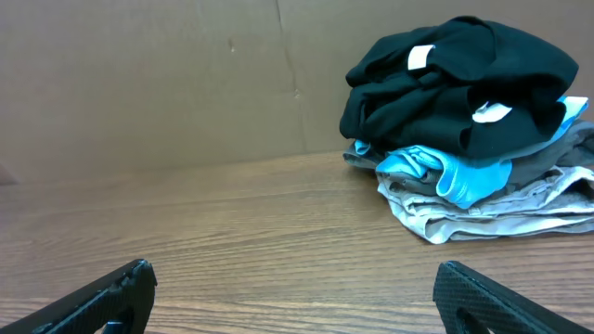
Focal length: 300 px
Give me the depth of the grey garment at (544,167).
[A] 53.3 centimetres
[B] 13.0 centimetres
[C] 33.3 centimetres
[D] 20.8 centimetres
C

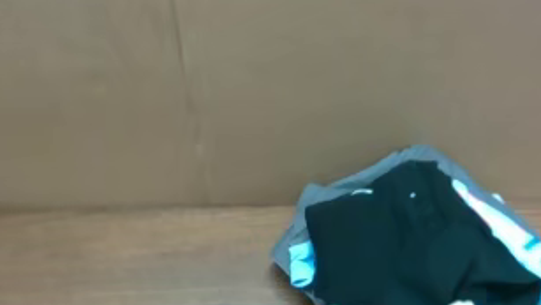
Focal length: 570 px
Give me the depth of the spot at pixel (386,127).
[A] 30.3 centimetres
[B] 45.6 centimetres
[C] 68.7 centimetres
C

